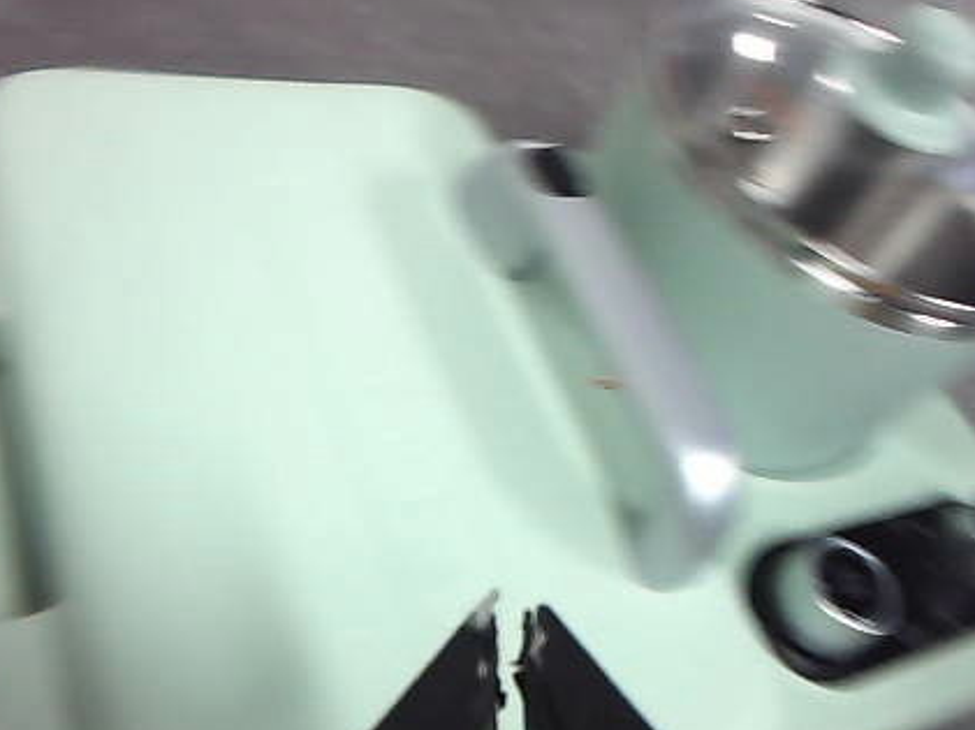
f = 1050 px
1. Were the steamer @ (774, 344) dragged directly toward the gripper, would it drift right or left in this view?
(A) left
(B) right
A
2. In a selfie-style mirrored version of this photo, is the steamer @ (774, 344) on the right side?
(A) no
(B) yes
A
